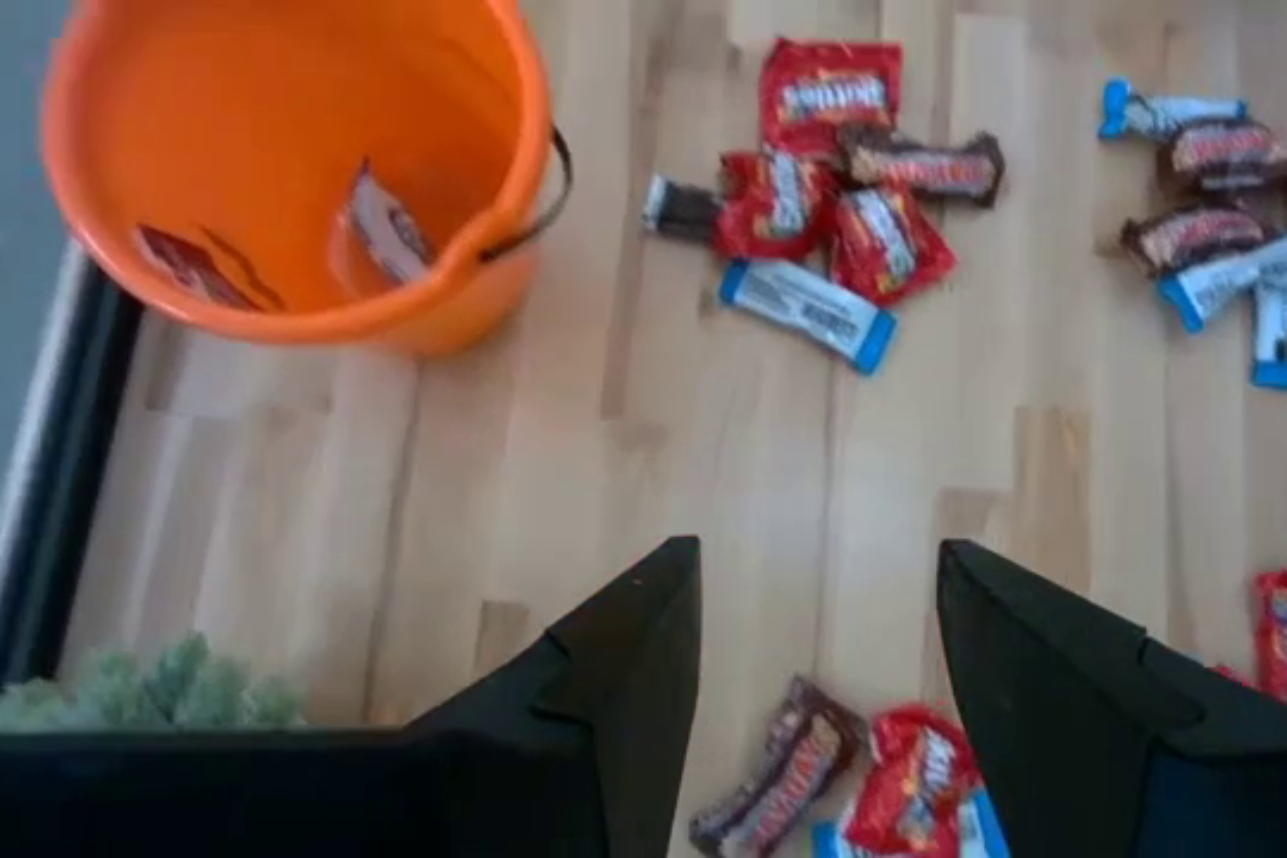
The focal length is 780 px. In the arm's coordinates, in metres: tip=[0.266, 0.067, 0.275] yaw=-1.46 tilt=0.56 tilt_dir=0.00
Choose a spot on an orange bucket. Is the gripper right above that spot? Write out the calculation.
Orange bucket: pixel (299, 141)
Going straight down, the gripper lands at: (736, 593)
Gap right in the picture ≈ -0.203 m
Gap up in the picture ≈ 0.202 m
Picture right, in the arm's axes = (cos(yaw), sin(yaw)) = (cos(-1.46), sin(-1.46)) = (0.111, -0.994)
Picture up, in the arm's axes = (-sin(yaw), cos(yaw)) = (0.994, 0.111)
Move = gap right · picture right + gap up · picture up = -0.203 · (0.111, -0.994) + 0.202 · (0.994, 0.111) = (0.178, 0.224) m
Goal = tip + move = (0.266, 0.067) + (0.178, 0.224) = (0.444, 0.291) m
Distance to move = √(0.178² + 0.224²) = 0.286 m
Lined up (within 0.02 m)? 0.286 ≥ 0.02, so no
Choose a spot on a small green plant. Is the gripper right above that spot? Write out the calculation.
Small green plant: pixel (187, 692)
Going straight down, the gripper lands at: (736, 593)
Gap right in the picture ≈ -0.206 m
Gap up in the picture ≈ -0.036 m
Picture right, in the arm's axes = (cos(yaw), sin(yaw)) = (cos(-1.46), sin(-1.46)) = (0.111, -0.994)
Picture up, in the arm's axes = (-sin(yaw), cos(yaw)) = (0.994, 0.111)
Move = gap right · picture right + gap up · picture up = -0.206 · (0.111, -0.994) + (-0.036) · (0.994, 0.111) = (-0.059, 0.201) m
Goal = tip + move = (0.266, 0.067) + (-0.059, 0.201) = (0.207, 0.268) m
Distance to move = √((-0.059)² + 0.201²) = 0.209 m
Lined up (within 0.02 m)? 0.209 ≥ 0.02, so no
